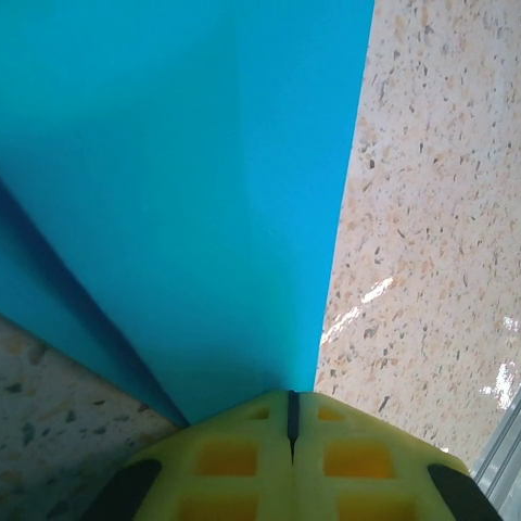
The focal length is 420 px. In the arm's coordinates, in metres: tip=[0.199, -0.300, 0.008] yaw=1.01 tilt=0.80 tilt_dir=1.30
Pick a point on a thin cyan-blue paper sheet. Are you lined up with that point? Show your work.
Thin cyan-blue paper sheet: at (190, 195)
Where the gripper would land, going straight down: (287, 411)
Error right in the picture ~ -0.022 m
Error up in the picture ~ 0.050 m
Picture right, in the arm's axes = (cos(yaw), sin(yaw)) = (cos(1.01), sin(1.01)) = (0.532, 0.847)
Picture up, in the arm's axes = (-sin(yaw), cos(yaw)) = (-0.847, 0.532)
Move = error right * picture right + error up * picture up = -0.022 * (0.532, 0.847) + 0.050 * (-0.847, 0.532) = (-0.054, 0.008) m
Goal = tip + move = (0.199, -0.300) + (-0.054, 0.008) = (0.145, -0.292) m
Length of the move = sqrt((-0.054)**2 + 0.008**2) = 0.055 m
Lined up (within 0.02 m)? 0.055 >= 0.02, so no
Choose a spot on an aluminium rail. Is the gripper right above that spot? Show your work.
Aluminium rail: at (510, 434)
Where the gripper would land, going straight down: (287, 411)
Error right in the picture ~ 0.176 m
Error up in the picture ~ -0.101 m
Picture right, in the arm's axes = (cos(yaw), sin(yaw)) = (cos(1.01), sin(1.01)) = (0.532, 0.847)
Picture up, in the arm's axes = (-sin(yaw), cos(yaw)) = (-0.847, 0.532)
Move = error right * picture right + error up * picture up = 0.176 * (0.532, 0.847) + (-0.101) * (-0.847, 0.532) = (0.179, 0.095) m
Goal = tip + move = (0.199, -0.300) + (0.179, 0.095) = (0.378, -0.205) m
Length of the move = sqrt(0.179**2 + 0.095**2) = 0.203 m
Lined up (within 0.02 m)? 0.203 >= 0.02, so no
